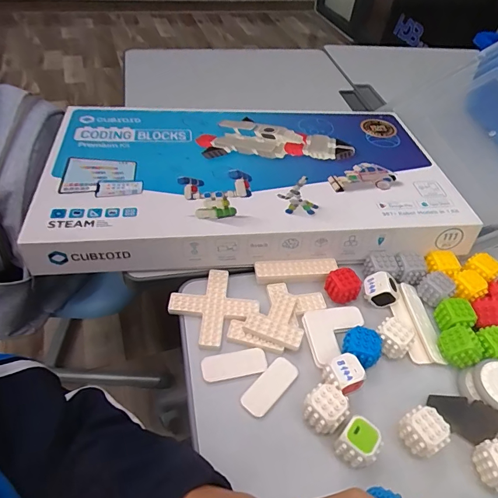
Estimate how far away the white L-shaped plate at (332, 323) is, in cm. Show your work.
Endpoints: (306, 338), (364, 321)
True size ≈ 6.7 cm
Apparent size = √((364 − 306)² + (338 − 321)²) = 60 px
Focal length ≈ 400 px
Depth = focal length × true size ÷ apparent size = 400 × 6.7 ÷ 60 = 44.7 cm
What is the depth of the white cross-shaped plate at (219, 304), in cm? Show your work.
Endpoints: (171, 294), (220, 346)
True size ≈ 8.2 cm
Apparent size = √((220 − 171)² + (346 − 294)²) = 71 px
Depth = focal length × true size ÷ apparent size = 400 × 8.2 ÷ 71 = 46.2 cm
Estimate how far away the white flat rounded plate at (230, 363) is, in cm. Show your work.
Endpoints: (201, 371), (266, 358)
True size ≈ 6.8 cm
Apparent size = √((266 − 201)² + (371 − 358)²) = 66 px
Depth = focal length × true size ÷ apparent size = 400 × 6.8 ÷ 66 = 41.2 cm
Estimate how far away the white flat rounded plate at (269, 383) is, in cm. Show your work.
Endpoints: (291, 363), (247, 411)
True size ≈ 6.5 cm
Apparent size = √((291 − 247)² + (411 − 363)²) = 65 px
Depth = focal length × true size ÷ apparent size = 400 × 6.5 ÷ 65 = 40.0 cm
